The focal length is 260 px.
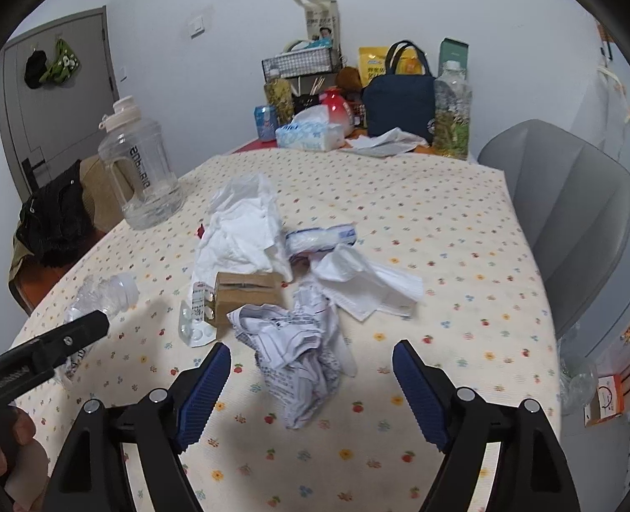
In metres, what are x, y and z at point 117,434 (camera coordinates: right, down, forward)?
(-0.063, 0.055, 0.047)

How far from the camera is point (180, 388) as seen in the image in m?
0.070

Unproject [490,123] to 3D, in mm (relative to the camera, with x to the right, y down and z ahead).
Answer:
(643, -504, 685)

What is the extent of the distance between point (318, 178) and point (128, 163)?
0.315 m

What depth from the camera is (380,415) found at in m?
0.132

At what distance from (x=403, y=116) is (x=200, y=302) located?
0.603 meters

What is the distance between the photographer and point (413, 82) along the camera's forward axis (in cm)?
48.1

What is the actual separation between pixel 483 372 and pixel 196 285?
0.230 m

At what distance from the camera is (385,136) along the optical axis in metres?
0.549

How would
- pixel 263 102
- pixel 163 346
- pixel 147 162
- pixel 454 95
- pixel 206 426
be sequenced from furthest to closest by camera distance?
1. pixel 263 102
2. pixel 454 95
3. pixel 147 162
4. pixel 163 346
5. pixel 206 426

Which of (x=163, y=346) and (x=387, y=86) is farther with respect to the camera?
(x=387, y=86)

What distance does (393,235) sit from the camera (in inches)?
10.70

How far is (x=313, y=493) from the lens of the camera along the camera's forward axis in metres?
0.096

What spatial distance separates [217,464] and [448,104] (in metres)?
0.643

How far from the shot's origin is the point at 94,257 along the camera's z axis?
320 mm

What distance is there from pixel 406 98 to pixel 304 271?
1.748 feet

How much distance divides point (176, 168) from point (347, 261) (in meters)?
1.546

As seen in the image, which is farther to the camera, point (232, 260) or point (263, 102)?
point (263, 102)

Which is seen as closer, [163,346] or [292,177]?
[163,346]

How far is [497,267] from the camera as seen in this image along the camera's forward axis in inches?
8.62

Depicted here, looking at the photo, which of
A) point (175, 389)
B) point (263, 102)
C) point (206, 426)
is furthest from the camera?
point (263, 102)

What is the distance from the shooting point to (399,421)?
0.126 meters

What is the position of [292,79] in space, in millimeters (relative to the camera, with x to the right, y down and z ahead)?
(-75, -619, 739)
